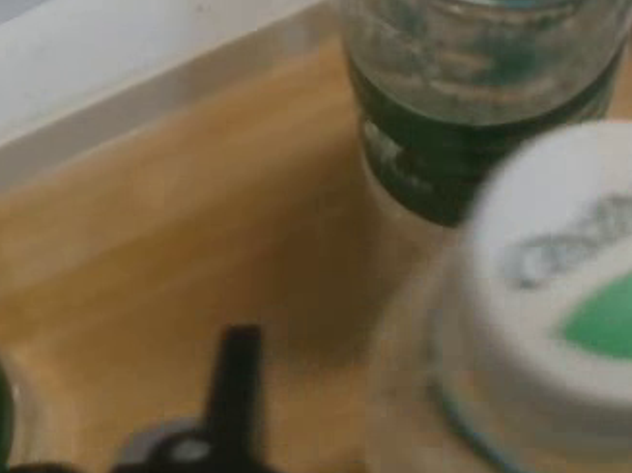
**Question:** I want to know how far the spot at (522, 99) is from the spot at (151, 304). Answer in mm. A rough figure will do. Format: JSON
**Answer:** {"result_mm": 140}

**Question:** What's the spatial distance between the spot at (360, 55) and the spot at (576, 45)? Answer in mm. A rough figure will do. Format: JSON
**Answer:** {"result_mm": 43}

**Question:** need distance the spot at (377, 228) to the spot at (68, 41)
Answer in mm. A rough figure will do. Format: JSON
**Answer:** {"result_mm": 118}

